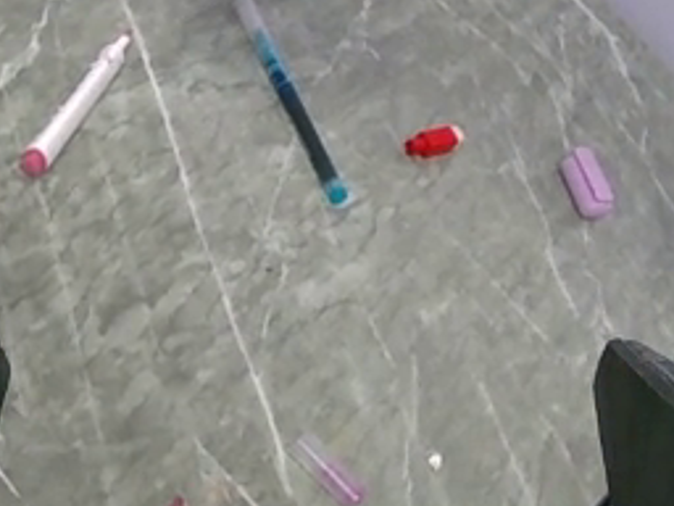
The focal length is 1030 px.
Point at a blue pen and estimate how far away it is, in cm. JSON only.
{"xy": [246, 3], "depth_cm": 60.4}
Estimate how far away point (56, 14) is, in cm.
53.6
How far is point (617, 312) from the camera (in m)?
0.62
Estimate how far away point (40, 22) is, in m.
0.53
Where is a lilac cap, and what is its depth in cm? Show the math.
Pixel: (591, 191)
Opposite edges: (571, 153), (603, 217)
Apparent size = √((603 - 571)² + (217 - 153)²) = 72 px
Real size ≈ 4.6 cm
Distance from the camera = focal length · real size / apparent size = 1030 · 4.6 / 72 = 65.8 cm
